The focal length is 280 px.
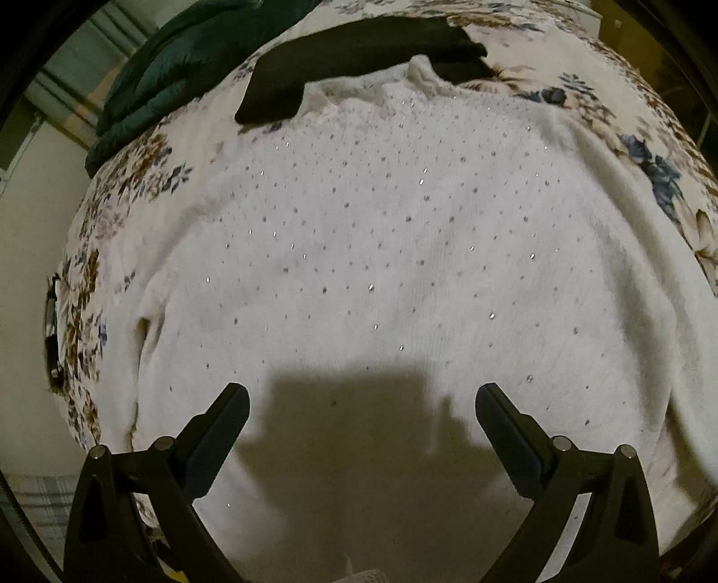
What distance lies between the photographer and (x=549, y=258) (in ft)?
0.482

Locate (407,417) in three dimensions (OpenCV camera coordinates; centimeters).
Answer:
(2.8, 6.9, 15.1)

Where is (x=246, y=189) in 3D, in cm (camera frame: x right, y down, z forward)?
(-11.6, -11.6, 24.4)

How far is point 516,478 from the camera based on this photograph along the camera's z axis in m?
0.067

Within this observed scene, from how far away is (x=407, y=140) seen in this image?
8.04 inches

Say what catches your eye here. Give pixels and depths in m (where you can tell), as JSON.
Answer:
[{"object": "white knit sweater", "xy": [382, 251], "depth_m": 0.183}, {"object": "floral bedspread", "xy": [135, 180]}, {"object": "dark green blanket", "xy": [180, 58]}, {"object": "folded black garment", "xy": [359, 50]}]

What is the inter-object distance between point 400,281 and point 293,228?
0.100m

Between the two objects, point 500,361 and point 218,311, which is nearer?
point 500,361

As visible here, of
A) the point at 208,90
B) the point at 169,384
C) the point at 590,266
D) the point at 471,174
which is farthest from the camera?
the point at 208,90

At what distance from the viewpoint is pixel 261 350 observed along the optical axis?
190mm

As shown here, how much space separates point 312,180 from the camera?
22.0cm

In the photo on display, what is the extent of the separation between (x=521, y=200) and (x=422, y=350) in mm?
130

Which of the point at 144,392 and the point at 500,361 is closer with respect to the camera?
the point at 500,361

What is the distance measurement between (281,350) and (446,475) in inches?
5.47

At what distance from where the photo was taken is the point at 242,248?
8.74 inches

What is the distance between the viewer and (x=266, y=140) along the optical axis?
0.259 m

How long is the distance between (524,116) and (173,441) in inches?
12.44

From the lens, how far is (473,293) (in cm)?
15.8
